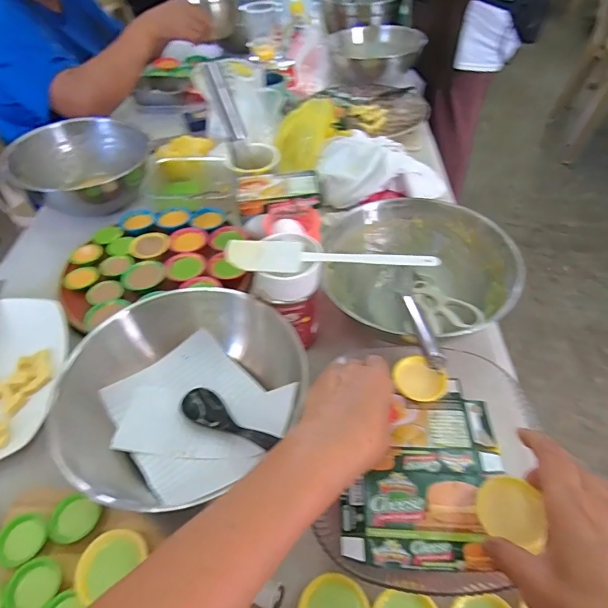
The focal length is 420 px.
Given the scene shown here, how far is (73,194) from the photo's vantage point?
0.682 metres

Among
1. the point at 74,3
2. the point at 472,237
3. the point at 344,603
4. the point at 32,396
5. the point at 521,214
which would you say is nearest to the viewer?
the point at 344,603

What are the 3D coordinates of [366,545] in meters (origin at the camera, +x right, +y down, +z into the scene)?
(0.055, 0.209, 0.362)

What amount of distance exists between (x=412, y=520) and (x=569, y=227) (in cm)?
185.4

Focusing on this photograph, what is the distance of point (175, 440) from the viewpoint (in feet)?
1.438

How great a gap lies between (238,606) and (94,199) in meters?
0.662

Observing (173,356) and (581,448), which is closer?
(173,356)

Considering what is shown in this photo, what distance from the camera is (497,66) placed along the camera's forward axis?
1214 millimetres

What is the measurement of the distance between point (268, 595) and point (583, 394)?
127.2cm

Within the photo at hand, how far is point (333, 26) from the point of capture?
1177mm

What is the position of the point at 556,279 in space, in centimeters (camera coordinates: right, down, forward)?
(97.9, -9.6, 161.8)

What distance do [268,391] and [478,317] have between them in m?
0.247

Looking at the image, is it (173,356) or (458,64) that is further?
(458,64)

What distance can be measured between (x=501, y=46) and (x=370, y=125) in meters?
0.573

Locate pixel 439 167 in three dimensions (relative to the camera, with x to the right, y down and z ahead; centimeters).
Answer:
(27.3, -27.4, 83.9)

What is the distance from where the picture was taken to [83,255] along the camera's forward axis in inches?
25.31

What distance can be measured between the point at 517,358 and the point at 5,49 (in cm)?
161.2

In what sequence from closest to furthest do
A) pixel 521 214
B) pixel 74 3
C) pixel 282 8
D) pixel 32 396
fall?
pixel 32 396, pixel 74 3, pixel 282 8, pixel 521 214

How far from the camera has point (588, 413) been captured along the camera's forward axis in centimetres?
126.4

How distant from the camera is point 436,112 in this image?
4.390ft

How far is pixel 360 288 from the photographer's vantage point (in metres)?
0.597

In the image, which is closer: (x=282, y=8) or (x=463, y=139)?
(x=282, y=8)

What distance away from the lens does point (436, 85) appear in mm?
1302
